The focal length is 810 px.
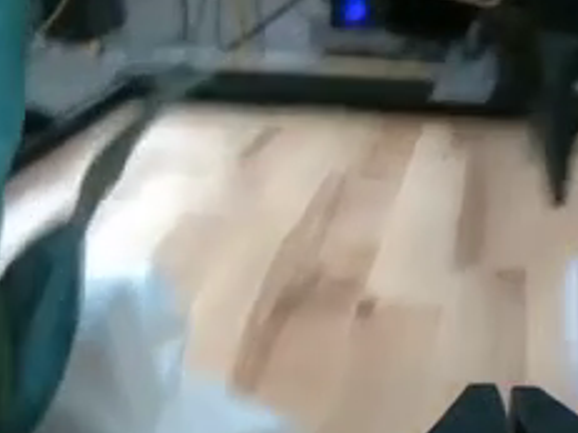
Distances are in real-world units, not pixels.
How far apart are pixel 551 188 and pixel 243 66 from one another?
0.573 meters

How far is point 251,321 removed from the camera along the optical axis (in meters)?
0.440

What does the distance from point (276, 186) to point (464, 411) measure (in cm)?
51.5

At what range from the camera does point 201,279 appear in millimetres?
483

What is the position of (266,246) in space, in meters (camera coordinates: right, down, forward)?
(-0.012, 0.019, 0.517)

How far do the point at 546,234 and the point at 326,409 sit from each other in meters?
0.227

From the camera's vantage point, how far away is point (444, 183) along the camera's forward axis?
1.969 ft

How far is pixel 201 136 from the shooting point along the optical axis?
2.310ft

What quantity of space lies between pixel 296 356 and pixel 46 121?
14.43 inches

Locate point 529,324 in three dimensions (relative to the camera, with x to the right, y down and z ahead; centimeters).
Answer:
(13.0, 5.8, 42.4)

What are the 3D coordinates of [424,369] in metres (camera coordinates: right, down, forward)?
(0.067, 0.075, 0.392)

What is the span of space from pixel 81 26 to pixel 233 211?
3411mm

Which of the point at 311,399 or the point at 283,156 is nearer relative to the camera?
the point at 311,399

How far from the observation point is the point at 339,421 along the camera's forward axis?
362 mm

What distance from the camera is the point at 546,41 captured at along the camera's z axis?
279 millimetres

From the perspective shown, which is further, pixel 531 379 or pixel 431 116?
pixel 431 116

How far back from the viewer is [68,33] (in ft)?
12.335

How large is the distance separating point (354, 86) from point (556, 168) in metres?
0.507

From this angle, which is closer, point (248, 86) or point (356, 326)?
point (356, 326)

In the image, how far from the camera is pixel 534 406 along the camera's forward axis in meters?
0.092

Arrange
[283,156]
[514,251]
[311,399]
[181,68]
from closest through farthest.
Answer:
[311,399] → [514,251] → [283,156] → [181,68]

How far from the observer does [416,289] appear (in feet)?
1.518

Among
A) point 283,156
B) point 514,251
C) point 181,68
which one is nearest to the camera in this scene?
point 514,251
